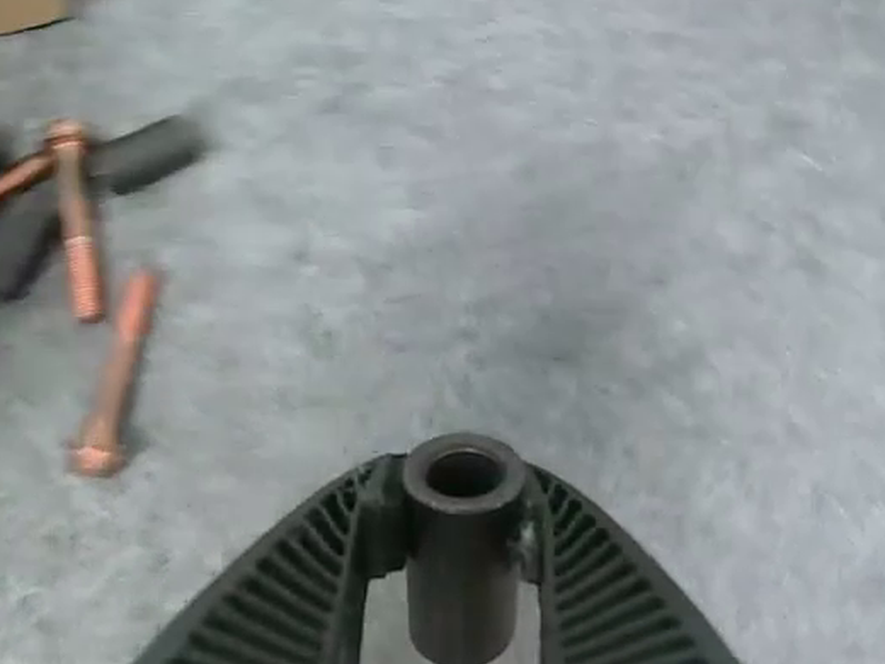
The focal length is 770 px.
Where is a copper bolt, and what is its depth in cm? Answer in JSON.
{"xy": [99, 455], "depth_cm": 25.1}
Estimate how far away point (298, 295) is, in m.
0.294
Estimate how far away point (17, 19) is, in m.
0.291
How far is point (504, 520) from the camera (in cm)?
11.8
